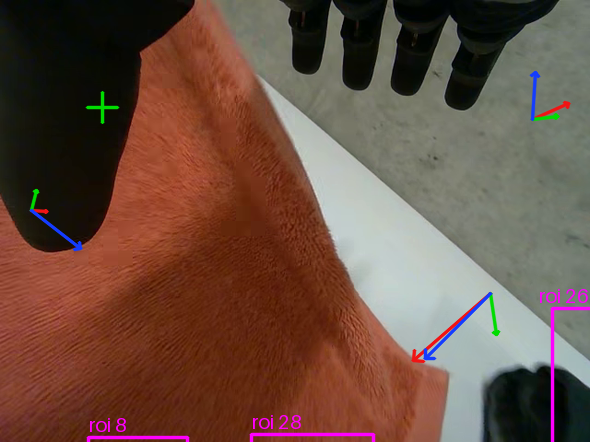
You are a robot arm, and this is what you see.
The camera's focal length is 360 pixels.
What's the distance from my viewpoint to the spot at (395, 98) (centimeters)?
54.3 centimetres
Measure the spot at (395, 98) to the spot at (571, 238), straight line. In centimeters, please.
30.1 centimetres
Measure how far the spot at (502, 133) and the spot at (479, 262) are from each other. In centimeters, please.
18.3 centimetres
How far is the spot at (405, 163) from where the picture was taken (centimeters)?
55.6 centimetres
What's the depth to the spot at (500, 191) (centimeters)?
49.5 centimetres
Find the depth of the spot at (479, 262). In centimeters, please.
52.5 centimetres
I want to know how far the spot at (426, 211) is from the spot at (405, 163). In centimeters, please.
8.0 centimetres
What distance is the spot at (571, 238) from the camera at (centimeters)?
46.4 centimetres
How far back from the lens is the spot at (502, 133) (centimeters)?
48.0 centimetres
